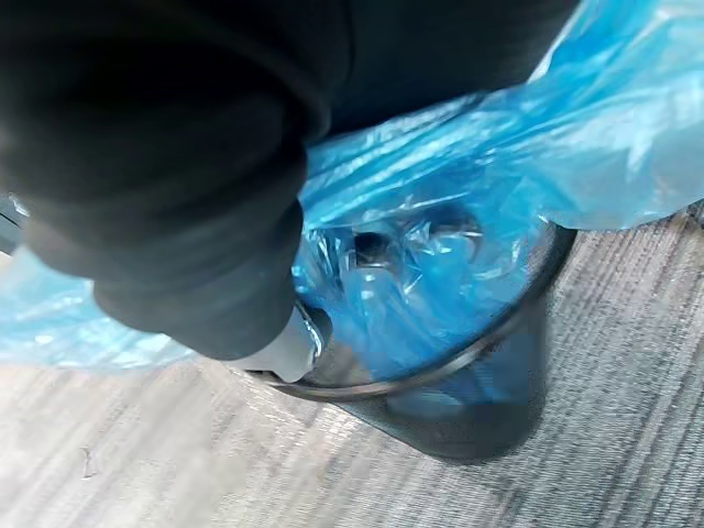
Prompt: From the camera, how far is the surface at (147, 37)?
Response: I'd say 3.6 cm.

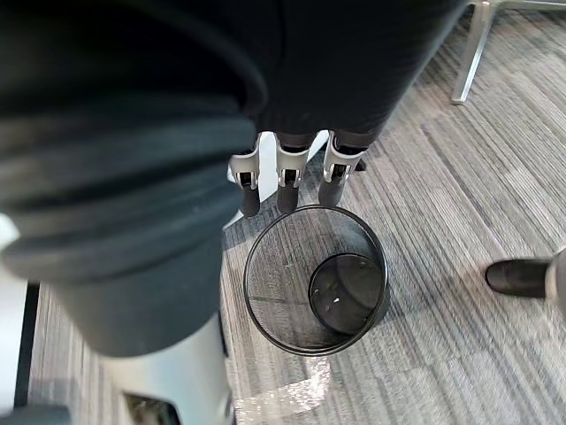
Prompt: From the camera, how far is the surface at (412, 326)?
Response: I'd say 52.5 cm.

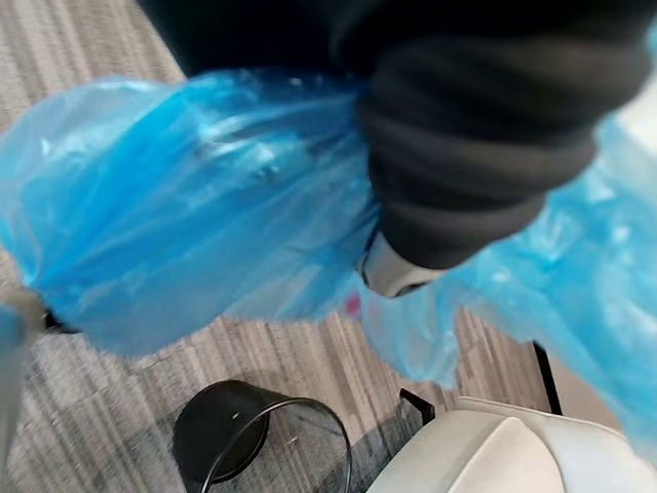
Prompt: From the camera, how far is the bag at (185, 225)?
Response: I'd say 9.3 cm.

